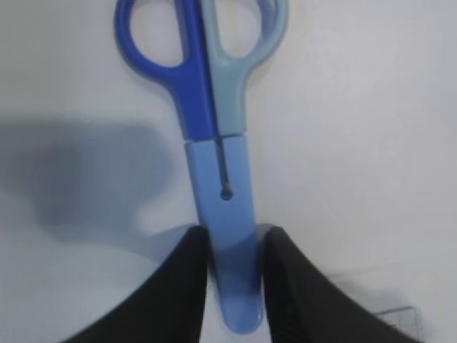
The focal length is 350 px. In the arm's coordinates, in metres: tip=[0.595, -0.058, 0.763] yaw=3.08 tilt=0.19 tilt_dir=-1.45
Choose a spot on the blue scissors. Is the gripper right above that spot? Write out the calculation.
Blue scissors: at (207, 86)
Spot straight below the gripper: (235, 252)
Error right in the picture ≈ -0.008 m
Error up in the picture ≈ 0.056 m
Picture right, in the arm's axes = (cos(yaw), sin(yaw)) = (cos(3.08), sin(3.08)) = (-0.998, 0.062)
Picture up, in the arm's axes = (-sin(yaw), cos(yaw)) = (-0.062, -0.998)
Move = error right × picture right + error up × picture up = -0.008 × (-0.998, 0.062) + 0.056 × (-0.062, -0.998) = (0.005, -0.056) m
New position = tip + move = (0.595, -0.058) + (0.005, -0.056) = (0.600, -0.114) m
Distance to move = √(0.005² + (-0.056)²) = 0.056 m
Lined up (within 0.02 m)? 0.056 ≥ 0.02, so no
